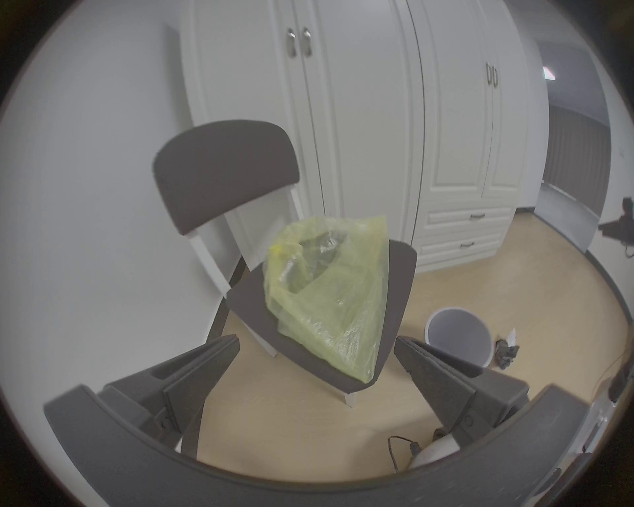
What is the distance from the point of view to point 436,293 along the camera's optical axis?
770 millimetres

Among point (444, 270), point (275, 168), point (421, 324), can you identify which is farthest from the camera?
point (444, 270)

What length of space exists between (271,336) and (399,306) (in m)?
0.243

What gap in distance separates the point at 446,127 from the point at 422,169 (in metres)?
0.200

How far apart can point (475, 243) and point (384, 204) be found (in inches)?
27.26

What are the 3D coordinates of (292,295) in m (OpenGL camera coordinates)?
(-0.039, -0.066, -0.267)

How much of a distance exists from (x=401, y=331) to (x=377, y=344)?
57.8cm

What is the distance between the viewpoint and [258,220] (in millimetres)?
654

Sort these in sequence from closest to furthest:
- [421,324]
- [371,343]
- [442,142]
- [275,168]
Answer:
[371,343] < [275,168] < [442,142] < [421,324]

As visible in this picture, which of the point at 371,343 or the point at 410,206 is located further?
the point at 410,206

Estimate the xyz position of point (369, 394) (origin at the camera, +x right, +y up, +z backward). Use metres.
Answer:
(0.185, -0.494, -0.481)

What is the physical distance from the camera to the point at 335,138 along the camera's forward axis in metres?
0.495

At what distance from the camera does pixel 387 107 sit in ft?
1.414

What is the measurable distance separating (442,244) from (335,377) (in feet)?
2.878

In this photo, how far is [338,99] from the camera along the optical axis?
1.376 feet

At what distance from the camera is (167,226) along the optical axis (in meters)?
0.537

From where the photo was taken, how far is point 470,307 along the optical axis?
0.653m

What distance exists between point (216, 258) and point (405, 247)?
881mm

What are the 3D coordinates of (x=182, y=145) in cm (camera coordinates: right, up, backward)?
(-26.3, 21.2, -24.3)

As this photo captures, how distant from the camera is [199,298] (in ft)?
2.183

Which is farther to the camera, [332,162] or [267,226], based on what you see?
[267,226]

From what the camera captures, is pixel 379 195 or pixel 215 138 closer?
pixel 215 138

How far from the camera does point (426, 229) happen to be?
28.31 inches
